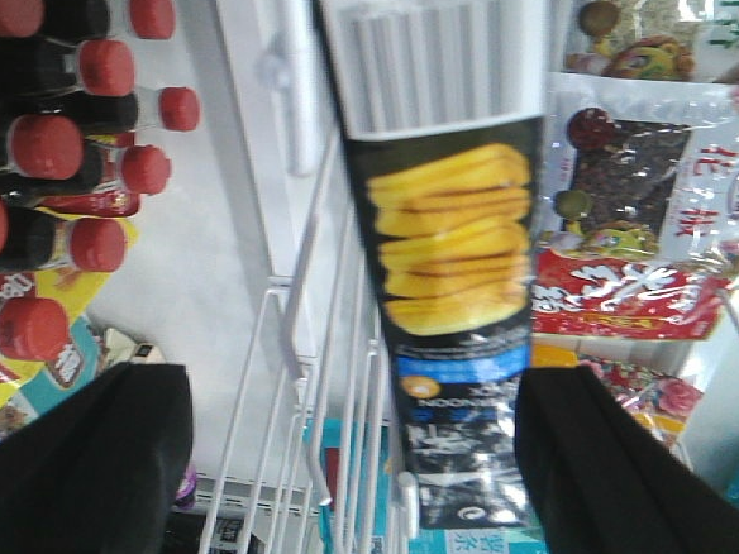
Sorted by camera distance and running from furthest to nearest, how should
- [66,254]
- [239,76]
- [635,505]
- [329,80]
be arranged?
[239,76], [66,254], [329,80], [635,505]

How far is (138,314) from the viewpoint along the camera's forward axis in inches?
28.63

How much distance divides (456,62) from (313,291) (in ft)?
1.809

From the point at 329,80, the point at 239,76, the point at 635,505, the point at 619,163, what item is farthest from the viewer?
the point at 239,76

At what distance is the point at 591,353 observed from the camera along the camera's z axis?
0.651 meters

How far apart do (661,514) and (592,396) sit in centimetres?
2.6

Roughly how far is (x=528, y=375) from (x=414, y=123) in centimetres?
4.8

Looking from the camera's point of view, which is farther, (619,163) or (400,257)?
(619,163)

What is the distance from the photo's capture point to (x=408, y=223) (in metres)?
0.122

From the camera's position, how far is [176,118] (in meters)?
0.436

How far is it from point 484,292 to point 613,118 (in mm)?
285

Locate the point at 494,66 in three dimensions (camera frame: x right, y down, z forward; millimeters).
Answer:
(20, -34, 101)

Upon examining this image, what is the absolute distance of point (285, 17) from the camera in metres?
0.095

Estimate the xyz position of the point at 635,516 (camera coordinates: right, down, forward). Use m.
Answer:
(0.033, 0.029, 0.079)

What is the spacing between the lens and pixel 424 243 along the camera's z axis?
0.125 metres

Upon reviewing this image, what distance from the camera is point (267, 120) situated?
48.5 centimetres

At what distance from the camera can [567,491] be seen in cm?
9.0

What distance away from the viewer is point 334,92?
0.354 feet

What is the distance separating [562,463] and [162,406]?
62 millimetres

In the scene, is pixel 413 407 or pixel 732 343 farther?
pixel 732 343

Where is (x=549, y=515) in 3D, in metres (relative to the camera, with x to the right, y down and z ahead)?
(0.028, 0.037, 0.099)

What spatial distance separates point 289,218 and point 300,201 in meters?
0.021

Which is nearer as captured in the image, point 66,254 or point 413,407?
point 413,407
